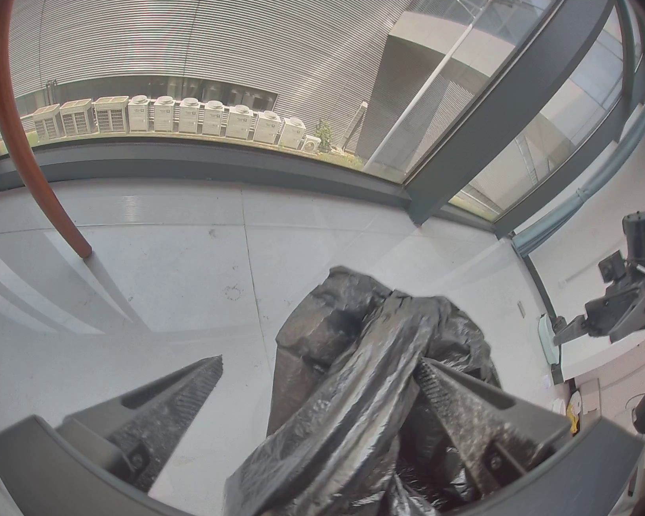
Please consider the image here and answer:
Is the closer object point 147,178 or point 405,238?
point 147,178

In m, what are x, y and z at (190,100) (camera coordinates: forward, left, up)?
(0.320, 0.276, 0.340)

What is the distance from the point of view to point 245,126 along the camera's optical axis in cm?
42.2

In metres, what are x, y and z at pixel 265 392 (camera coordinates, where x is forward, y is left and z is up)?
(0.262, 0.082, -0.199)

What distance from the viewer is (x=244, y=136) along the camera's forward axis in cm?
44.0

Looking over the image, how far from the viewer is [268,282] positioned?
0.360 metres

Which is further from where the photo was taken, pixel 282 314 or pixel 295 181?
pixel 295 181

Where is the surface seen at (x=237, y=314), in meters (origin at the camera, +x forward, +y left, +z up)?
(0.304, 0.134, -0.091)

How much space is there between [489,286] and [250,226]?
1.121m

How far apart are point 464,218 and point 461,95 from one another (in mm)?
778

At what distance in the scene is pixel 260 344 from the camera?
29.7 cm

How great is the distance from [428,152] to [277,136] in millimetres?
550

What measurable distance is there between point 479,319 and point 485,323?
0.183 feet

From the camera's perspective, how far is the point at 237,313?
0.305 metres

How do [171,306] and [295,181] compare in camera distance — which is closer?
[171,306]

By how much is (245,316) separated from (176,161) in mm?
352

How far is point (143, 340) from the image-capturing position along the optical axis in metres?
0.214

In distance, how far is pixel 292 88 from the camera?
1.253ft

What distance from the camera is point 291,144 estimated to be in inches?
19.90

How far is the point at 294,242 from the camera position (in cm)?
43.6

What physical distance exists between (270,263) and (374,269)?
0.266m

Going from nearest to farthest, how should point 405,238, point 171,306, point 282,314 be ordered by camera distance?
point 171,306 < point 282,314 < point 405,238

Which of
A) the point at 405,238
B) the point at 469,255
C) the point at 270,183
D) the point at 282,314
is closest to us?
the point at 282,314
